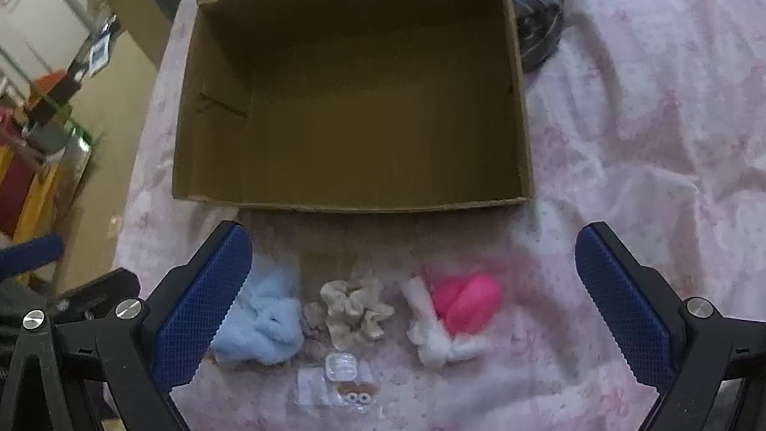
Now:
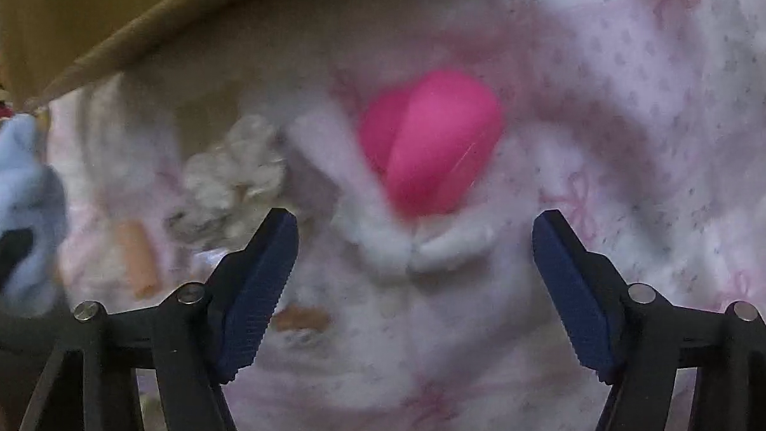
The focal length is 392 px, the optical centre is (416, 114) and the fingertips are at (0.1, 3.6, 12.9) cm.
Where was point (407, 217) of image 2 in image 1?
[450, 334]
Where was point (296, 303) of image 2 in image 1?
[360, 379]
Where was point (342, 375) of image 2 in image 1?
[379, 422]
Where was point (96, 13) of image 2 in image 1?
[238, 160]
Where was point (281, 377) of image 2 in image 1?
[333, 423]
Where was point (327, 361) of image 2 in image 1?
[371, 414]
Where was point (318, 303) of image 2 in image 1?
[375, 381]
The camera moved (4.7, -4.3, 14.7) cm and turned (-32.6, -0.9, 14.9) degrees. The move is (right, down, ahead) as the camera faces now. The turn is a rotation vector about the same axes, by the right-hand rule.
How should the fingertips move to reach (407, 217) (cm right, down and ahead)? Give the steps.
In image 1: (450, 334)
Lens distortion: too large to triangulate
Depth ≈ 11.8 cm
Right of the camera = (x - centre x) × depth / focal length = (407 - 416) × 11.8 / 392 = -0.3 cm
Down from the camera = (y - centre y) × depth / focal length = (217 - 114) × 11.8 / 392 = 3.1 cm
From the fingertips = (right, down, depth) - fingertips = (-0.3, 3.1, 11.8) - (0.1, 3.6, 12.9) = (-0.4, -0.5, -1.1) cm
Between the fingers? yes
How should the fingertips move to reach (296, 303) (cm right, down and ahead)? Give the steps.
In image 1: (360, 379)
Lens distortion: too large to triangulate
Depth ≈ 14.8 cm
Right of the camera ≈ -5.1 cm
Down from the camera ≈ 8.1 cm
From the fingertips = (right, down, depth) - fingertips = (-5.1, 8.1, 14.8) - (0.1, 3.6, 12.9) = (-5.2, 4.5, 1.9) cm
Between the fingers? no
